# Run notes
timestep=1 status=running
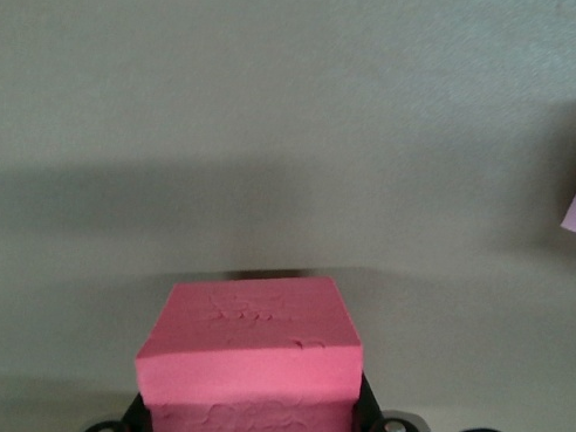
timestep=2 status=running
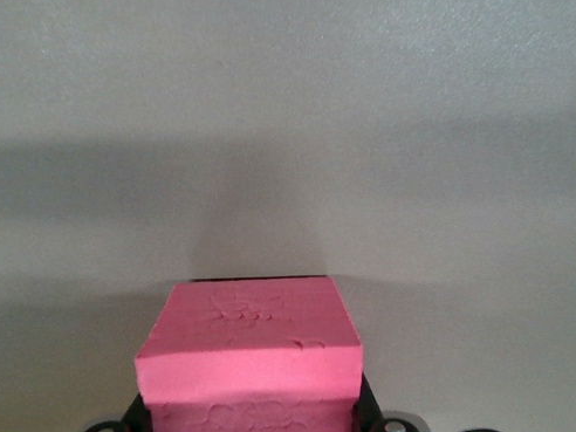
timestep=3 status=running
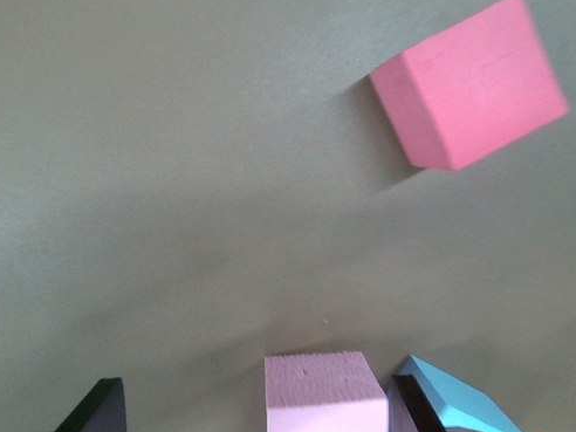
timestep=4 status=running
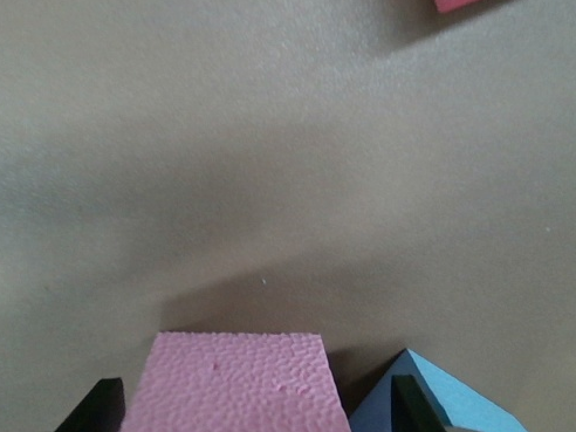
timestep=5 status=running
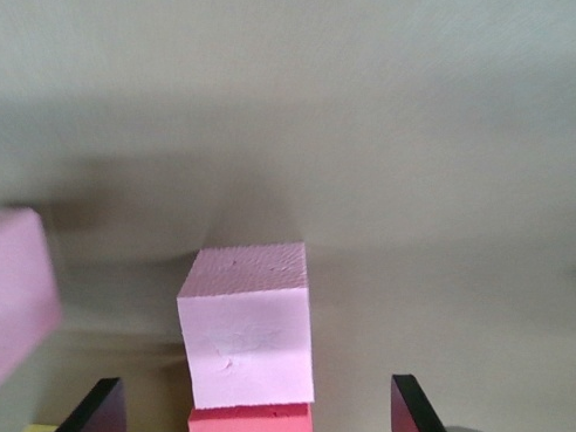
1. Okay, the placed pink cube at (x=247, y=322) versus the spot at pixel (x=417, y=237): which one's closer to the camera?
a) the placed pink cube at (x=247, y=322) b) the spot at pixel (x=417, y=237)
a
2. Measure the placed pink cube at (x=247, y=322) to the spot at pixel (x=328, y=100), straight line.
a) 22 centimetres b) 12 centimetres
b
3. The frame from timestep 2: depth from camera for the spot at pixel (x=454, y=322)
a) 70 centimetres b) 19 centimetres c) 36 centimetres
b
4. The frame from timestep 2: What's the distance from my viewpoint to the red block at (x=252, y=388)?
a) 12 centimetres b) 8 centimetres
a
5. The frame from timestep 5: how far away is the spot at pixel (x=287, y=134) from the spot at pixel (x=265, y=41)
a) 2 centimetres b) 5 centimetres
b
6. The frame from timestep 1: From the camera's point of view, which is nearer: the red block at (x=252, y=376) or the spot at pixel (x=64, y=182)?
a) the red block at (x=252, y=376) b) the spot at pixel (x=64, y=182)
a
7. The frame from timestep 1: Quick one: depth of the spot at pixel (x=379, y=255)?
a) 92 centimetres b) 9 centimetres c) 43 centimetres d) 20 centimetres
d
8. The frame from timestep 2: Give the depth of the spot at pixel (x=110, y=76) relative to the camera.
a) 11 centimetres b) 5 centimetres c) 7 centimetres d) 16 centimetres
d
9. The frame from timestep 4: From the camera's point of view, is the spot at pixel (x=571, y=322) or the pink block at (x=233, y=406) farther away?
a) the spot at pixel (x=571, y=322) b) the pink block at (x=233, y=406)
a
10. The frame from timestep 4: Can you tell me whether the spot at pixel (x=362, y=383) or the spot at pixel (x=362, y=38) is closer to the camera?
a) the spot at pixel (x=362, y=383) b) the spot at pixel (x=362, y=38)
b
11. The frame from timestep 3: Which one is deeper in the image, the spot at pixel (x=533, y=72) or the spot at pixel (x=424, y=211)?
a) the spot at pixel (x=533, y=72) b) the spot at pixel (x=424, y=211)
b
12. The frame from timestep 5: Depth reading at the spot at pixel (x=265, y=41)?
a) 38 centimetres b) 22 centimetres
b
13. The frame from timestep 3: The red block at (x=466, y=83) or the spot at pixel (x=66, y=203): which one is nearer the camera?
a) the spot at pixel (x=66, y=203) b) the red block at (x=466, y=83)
b
